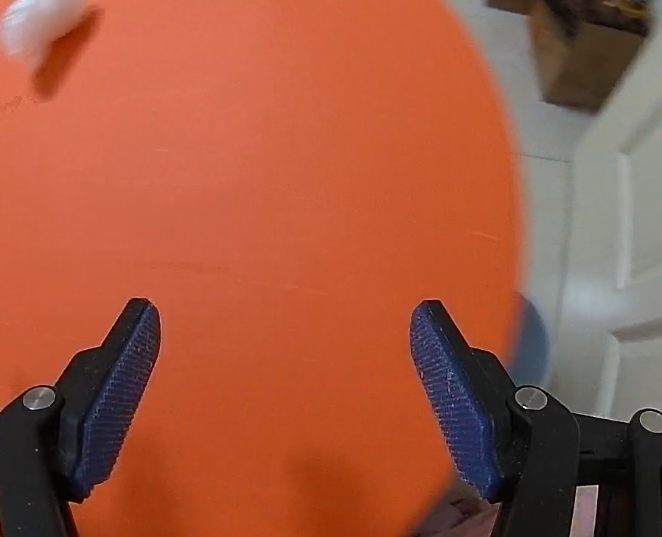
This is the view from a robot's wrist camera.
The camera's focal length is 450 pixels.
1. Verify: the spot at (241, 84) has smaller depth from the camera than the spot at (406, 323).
no
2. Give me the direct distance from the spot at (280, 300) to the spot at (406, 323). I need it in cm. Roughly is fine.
roughly 6 centimeters
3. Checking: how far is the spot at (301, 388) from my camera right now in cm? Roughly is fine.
roughly 20 centimeters
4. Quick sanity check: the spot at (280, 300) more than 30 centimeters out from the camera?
no
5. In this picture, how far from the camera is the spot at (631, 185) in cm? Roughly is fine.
roughly 64 centimeters
